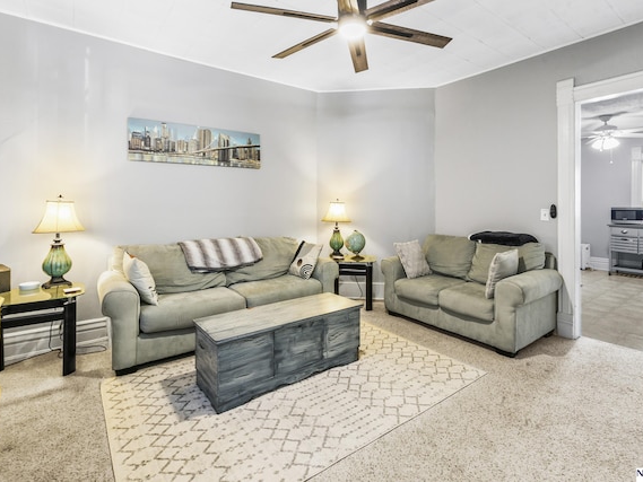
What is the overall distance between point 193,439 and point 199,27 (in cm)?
313

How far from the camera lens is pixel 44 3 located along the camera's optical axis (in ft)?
8.92

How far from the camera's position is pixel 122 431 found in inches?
76.2

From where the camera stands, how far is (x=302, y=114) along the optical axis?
179 inches

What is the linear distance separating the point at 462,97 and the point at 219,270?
3.39m

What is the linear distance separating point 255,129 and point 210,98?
23.2 inches

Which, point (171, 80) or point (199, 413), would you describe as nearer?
point (199, 413)

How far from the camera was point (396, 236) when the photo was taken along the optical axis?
455 centimetres

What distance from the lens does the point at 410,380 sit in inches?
95.9

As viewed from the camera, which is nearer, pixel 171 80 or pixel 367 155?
pixel 171 80

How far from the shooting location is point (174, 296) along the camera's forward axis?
9.87ft

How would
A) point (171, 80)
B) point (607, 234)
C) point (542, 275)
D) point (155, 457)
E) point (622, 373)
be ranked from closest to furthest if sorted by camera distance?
point (155, 457) → point (622, 373) → point (542, 275) → point (171, 80) → point (607, 234)

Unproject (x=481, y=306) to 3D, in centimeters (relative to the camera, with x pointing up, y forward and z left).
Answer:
(-55, 290, -136)

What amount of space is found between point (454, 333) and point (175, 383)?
7.96 feet

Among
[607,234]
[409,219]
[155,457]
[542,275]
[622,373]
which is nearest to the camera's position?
[155,457]

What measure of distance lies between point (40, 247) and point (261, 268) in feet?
6.37

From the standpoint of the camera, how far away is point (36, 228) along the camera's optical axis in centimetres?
279

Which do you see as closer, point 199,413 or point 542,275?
point 199,413

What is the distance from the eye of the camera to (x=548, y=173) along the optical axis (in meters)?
3.35

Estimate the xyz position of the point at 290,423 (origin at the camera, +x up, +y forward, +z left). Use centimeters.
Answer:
(-105, 199, 17)

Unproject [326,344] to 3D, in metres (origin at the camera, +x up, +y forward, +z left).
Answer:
(-0.77, 2.58, -0.04)

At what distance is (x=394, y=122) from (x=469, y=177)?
1199 millimetres

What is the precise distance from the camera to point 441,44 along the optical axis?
7.62ft
